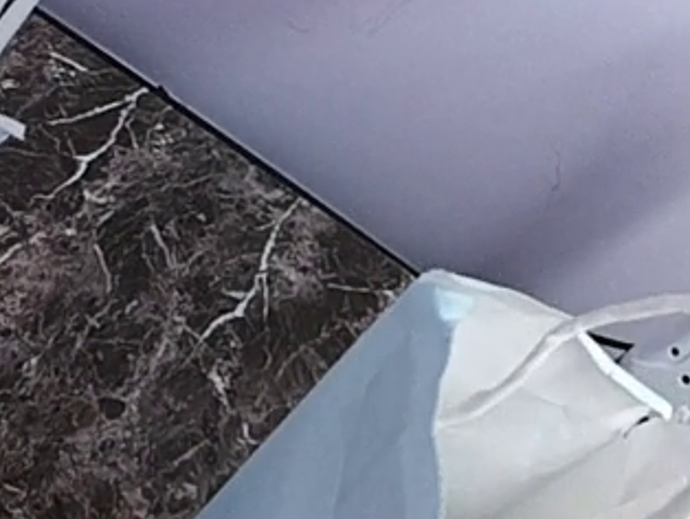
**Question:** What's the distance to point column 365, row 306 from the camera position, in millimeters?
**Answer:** It's about 610 mm away.

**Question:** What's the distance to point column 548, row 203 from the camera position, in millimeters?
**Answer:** It's about 671 mm away.

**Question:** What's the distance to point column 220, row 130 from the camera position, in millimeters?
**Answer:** It's about 749 mm away.

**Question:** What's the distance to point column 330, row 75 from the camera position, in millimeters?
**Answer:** It's about 681 mm away.

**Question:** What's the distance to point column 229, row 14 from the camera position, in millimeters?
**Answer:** It's about 682 mm away.

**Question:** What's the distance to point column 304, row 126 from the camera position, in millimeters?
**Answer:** It's about 716 mm away.

